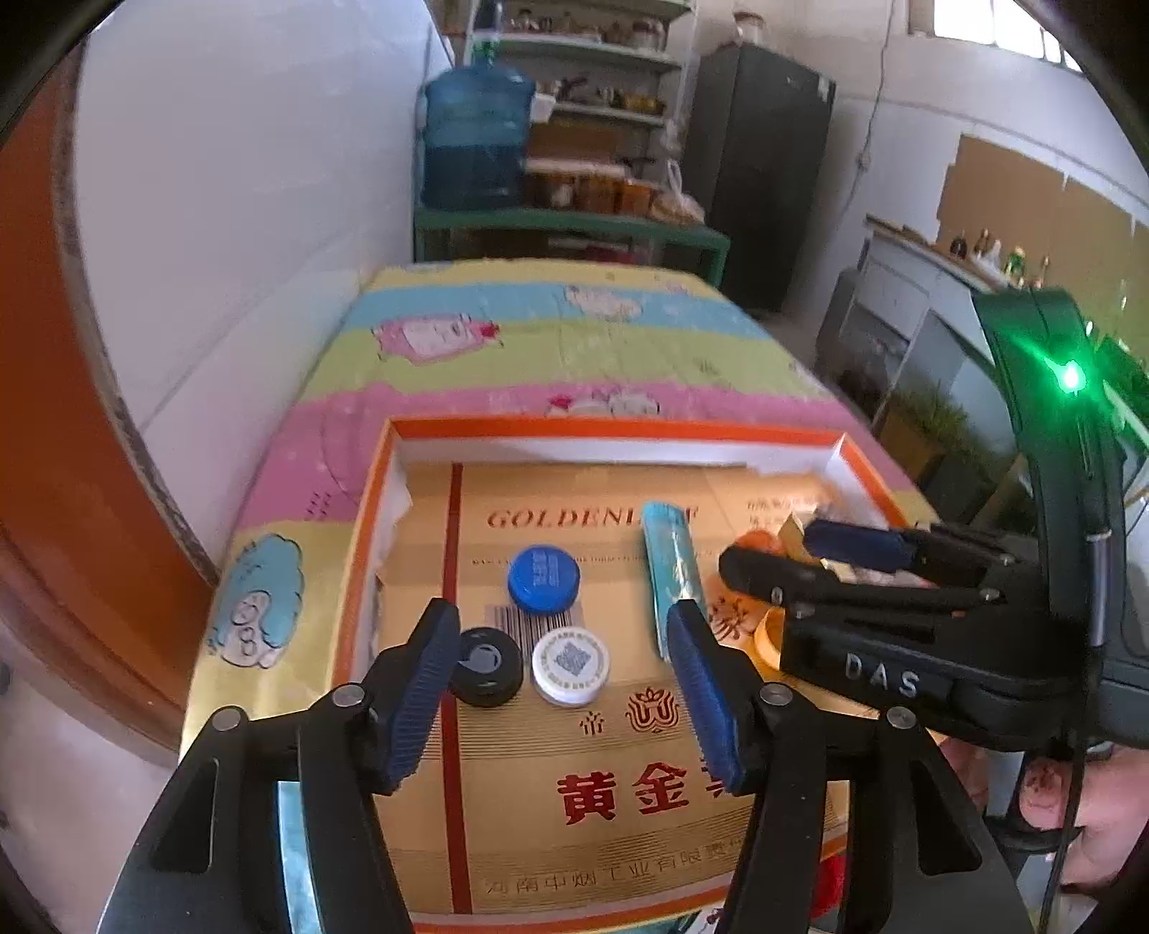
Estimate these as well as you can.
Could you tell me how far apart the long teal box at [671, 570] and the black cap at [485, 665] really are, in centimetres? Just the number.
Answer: 9.0
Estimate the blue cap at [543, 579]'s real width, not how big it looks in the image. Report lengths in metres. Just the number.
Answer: 0.030
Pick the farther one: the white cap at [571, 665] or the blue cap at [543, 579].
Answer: blue cap
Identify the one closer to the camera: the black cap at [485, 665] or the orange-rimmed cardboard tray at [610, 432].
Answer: black cap
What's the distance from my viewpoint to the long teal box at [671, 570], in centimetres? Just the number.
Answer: 19.0
